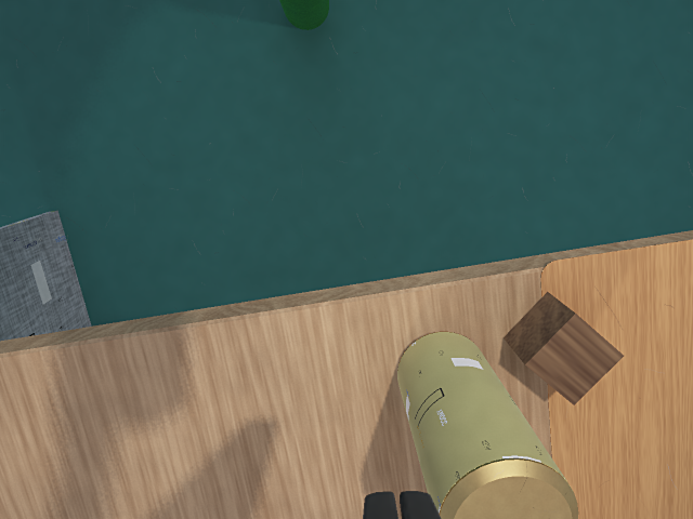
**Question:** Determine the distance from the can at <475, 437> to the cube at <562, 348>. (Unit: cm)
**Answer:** roughly 9.9 centimetres

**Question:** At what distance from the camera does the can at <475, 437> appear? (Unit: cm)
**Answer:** roughly 21.7 centimetres

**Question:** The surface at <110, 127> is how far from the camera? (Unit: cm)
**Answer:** roughly 111.6 centimetres

